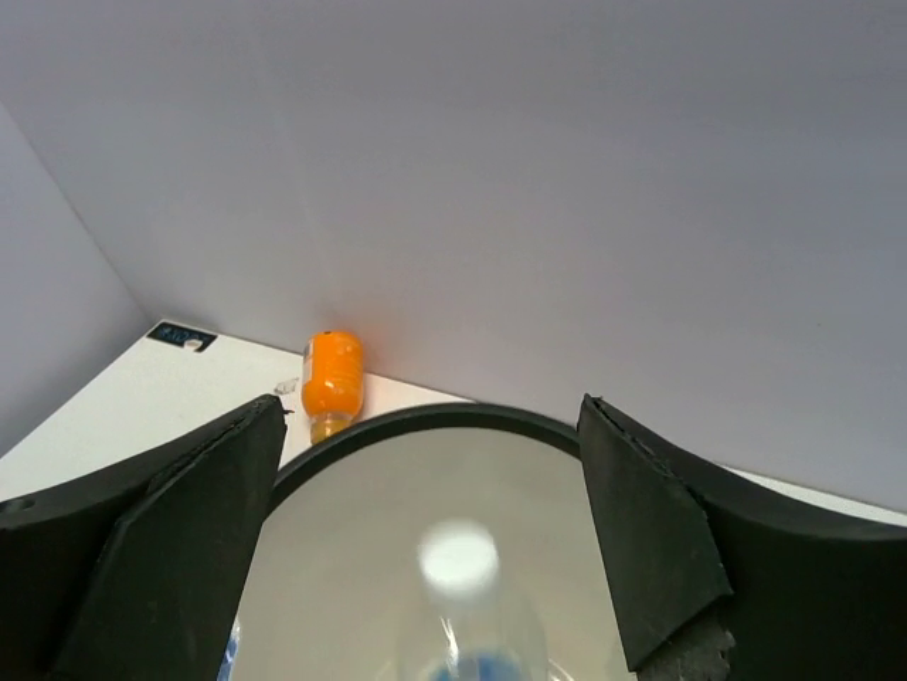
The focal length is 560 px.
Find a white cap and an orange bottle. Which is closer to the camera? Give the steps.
White cap: at (458, 552), depth ≈ 28.1 cm
Orange bottle: at (332, 358), depth ≈ 57.1 cm
Compare the depths: 28.1 < 57.1
Answer: white cap
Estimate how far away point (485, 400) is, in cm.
58.0
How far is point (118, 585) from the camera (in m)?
0.076
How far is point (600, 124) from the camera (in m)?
0.344
